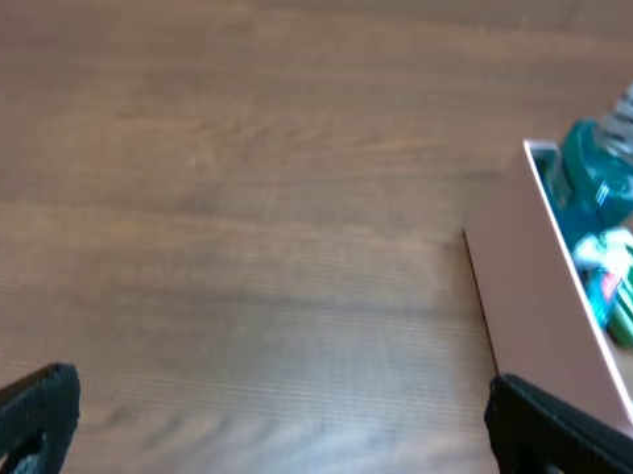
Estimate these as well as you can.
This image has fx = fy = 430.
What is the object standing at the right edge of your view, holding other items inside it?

A pinkish-brown open box

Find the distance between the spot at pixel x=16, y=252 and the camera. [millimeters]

310

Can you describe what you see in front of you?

I see a mostly empty brown wood-grain surface. On the right is a pinkish-brown box with white edges, holding a teal see-through bottle and some shiny, colourful items. My two black gripper fingers show at the lower left and lower right.

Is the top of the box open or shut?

The top of the box is open.

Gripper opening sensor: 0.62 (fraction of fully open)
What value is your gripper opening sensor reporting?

My gripper opening sensor reads 0.62 of fully open.

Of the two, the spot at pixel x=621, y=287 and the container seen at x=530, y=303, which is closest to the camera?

container seen at x=530, y=303

